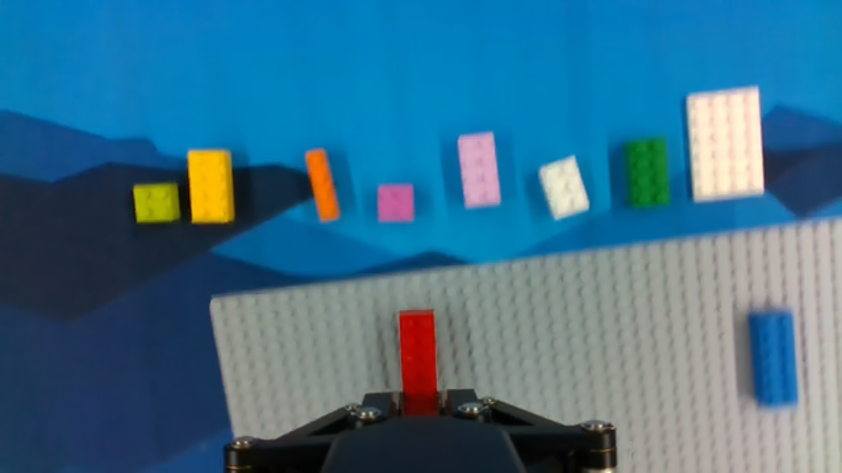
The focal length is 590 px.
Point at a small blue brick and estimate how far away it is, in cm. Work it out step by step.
Position in the image: (770, 326)
Endpoints: (770, 312), (778, 407)
Size in the image = √((778 − 770)² + (407 − 312)²) = 95 px
Physical size ≈ 4.6 cm
Depth = focal length × physical size / size in the image = 590 × 4.6 / 95 = 28.6 cm
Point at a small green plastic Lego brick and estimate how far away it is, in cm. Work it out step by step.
Position in the image: (155, 209)
Endpoints: (135, 204), (178, 202)
Size in the image = √((178 − 135)² + (204 − 202)²) = 43 px
Physical size ≈ 1.9 cm
Depth = focal length × physical size / size in the image = 590 × 1.9 / 43 = 26.1 cm
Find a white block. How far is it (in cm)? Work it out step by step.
Position in the image: (724, 111)
Endpoints: (722, 90), (730, 198)
Size in the image = √((730 − 722)² + (198 − 90)²) = 108 px
Physical size ≈ 5.0 cm
Depth = focal length × physical size / size in the image = 590 × 5.0 / 108 = 27.3 cm
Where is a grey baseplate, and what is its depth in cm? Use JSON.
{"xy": [592, 334], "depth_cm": 29.0}
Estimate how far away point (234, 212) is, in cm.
28.3
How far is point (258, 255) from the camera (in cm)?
28.5
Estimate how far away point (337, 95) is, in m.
0.276
